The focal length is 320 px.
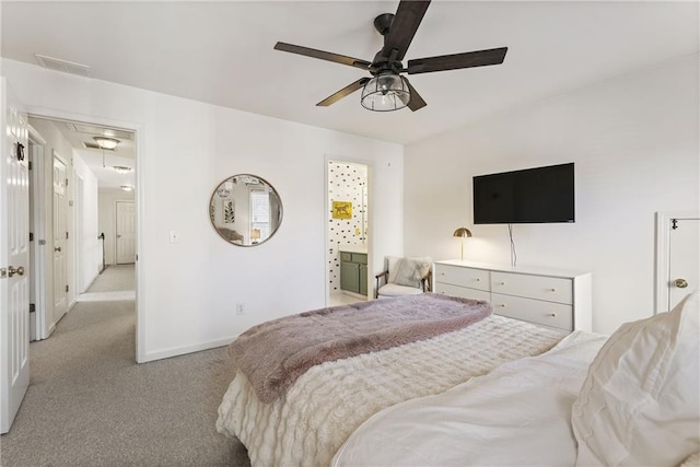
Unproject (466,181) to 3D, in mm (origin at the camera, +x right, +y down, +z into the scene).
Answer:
(1425, -642, 3875)

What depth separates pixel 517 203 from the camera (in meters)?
3.16

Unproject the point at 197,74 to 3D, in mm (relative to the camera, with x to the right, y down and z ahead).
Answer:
(-1243, -1292, 2580)

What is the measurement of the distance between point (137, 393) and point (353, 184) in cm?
447

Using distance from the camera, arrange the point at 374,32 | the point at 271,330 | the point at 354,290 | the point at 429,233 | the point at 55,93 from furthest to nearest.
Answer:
1. the point at 354,290
2. the point at 429,233
3. the point at 55,93
4. the point at 374,32
5. the point at 271,330

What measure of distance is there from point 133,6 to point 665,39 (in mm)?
3396

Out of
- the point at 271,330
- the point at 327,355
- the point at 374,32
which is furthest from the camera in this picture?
the point at 374,32

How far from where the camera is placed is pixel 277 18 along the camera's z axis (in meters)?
1.91

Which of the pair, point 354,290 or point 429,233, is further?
point 354,290

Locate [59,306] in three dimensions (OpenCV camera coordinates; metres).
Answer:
(-3.72, 0.94, 4.06)

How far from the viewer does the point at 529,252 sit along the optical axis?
328cm

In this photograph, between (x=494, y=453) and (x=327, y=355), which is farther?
(x=327, y=355)

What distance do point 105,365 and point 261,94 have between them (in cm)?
277

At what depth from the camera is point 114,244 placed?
31.8 feet

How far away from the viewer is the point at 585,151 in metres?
2.88

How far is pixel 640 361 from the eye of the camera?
67 cm

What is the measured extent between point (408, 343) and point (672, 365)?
105 centimetres

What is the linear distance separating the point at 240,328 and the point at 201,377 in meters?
0.81

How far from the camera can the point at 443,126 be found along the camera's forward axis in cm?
388

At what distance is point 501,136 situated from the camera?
3496 mm

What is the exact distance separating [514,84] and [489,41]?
840mm

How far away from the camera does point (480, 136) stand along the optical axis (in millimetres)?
3705

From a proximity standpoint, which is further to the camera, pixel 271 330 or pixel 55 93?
pixel 55 93
